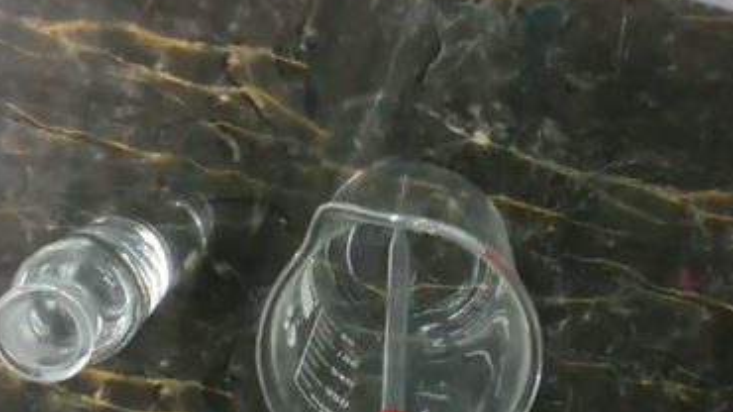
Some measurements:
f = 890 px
- spatial distance the surface at column 365, row 14 to the surface at column 728, row 58: 14 centimetres
- range to the surface at column 260, row 393: 38 centimetres
- the surface at column 522, row 76 range from camera: 34 centimetres
- the surface at column 686, row 262 → the surface at column 397, row 169 length: 12 centimetres
